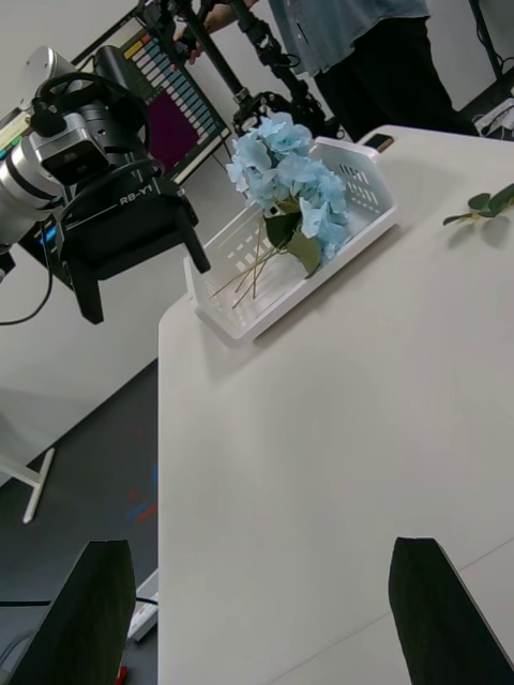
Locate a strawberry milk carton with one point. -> I don't see the strawberry milk carton anywhere in the frame.
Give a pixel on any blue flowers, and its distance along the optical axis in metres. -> (284, 177), 0.63 meters
